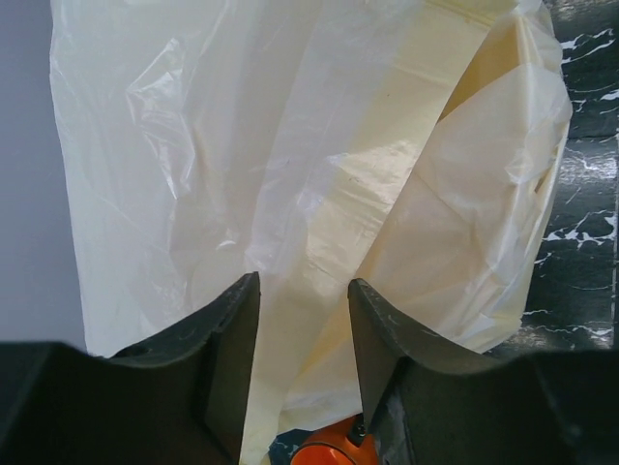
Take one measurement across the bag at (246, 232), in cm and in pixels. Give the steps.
Real span ≈ 19.3 cm
Endpoints: (73, 232), (541, 232)
Span in the image = 541 − 73 = 468 px
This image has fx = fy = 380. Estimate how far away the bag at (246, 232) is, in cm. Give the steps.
Depth = focal length × real span ÷ span in the image = 380 × 19.3 ÷ 468 = 15.7 cm
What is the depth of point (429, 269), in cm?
14.2
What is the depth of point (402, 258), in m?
0.148
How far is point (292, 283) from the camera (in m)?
0.145
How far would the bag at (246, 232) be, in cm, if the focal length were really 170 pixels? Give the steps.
Depth = focal length × real span ÷ span in the image = 170 × 19.3 ÷ 468 = 7.0 cm
